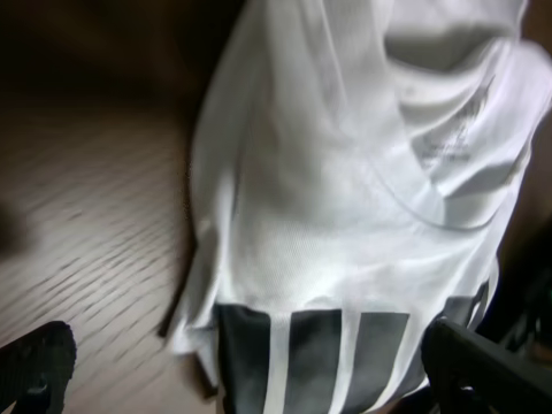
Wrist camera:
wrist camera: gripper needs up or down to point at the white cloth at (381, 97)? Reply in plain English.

To point straight at the white cloth at (381, 97), the robot's hand shifts in its camera picture up.

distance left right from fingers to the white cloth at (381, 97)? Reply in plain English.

For the fingers to line up with the white cloth at (381, 97), the hand should shift 4.2 cm to the right.

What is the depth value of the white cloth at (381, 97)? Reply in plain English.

Along the camera's viewing axis, the white cloth at (381, 97) is 11.8 cm out.

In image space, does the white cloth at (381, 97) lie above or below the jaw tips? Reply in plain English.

In the shot, the white cloth at (381, 97) is above the jaw tips.

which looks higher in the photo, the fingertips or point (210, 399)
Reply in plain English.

In the photo, the fingertips appear higher than point (210, 399).

